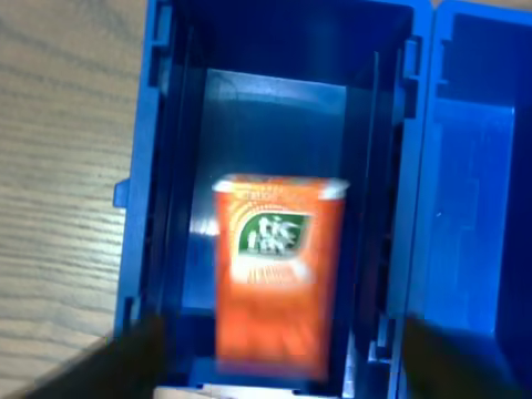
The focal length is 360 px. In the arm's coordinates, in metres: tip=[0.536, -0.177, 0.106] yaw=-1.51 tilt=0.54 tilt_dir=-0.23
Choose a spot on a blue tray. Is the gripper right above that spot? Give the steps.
Blue tray: at (449, 115)
Where the gripper would land: (261, 290)
Error right in the image ≈ 0.108 m
Error up in the image ≈ 0.091 m
Image right, in the arm's axes = (cos(yaw), sin(yaw)) = (cos(-1.51), sin(-1.51)) = (0.061, -0.998)
Image up, in the arm's axes = (-sin(yaw), cos(yaw)) = (0.998, 0.061)
Move = error right × image right + error up × image up = 0.108 × (0.061, -0.998) + 0.091 × (0.998, 0.061) = (0.097, -0.102) m
Target = tip + move = (0.536, -0.177) + (0.097, -0.102) = (0.633, -0.279) m
Distance to move = √(0.097² + (-0.102)²) = 0.141 m
Lined up (within 0.02 m)? 0.141 ≥ 0.02, so no
